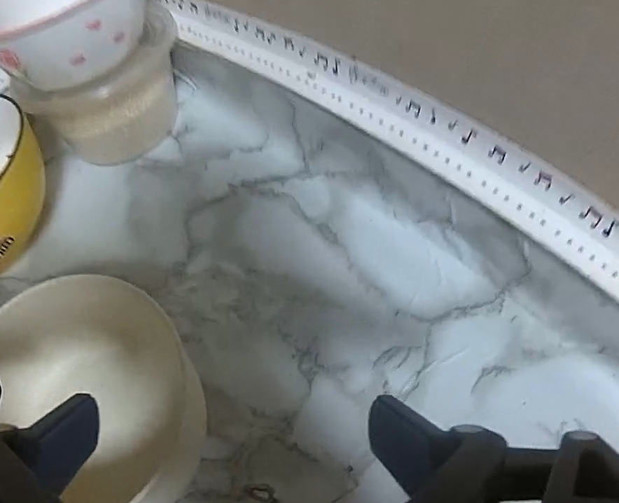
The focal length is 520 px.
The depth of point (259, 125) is 32 cm.
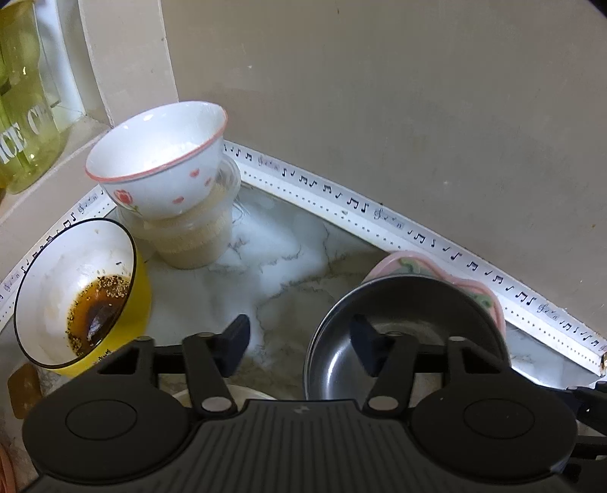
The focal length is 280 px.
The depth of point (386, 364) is 8 cm.
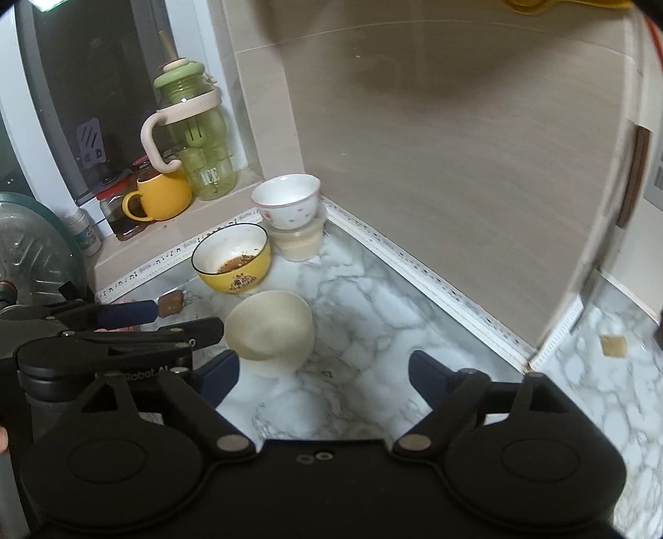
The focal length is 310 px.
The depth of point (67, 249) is 35 cm.
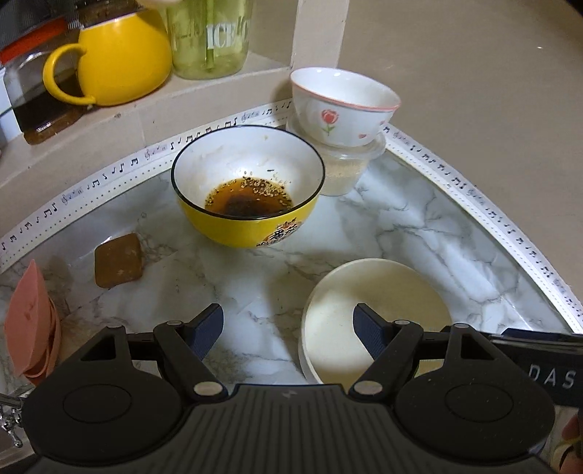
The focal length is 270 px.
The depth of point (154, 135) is 22 cm.
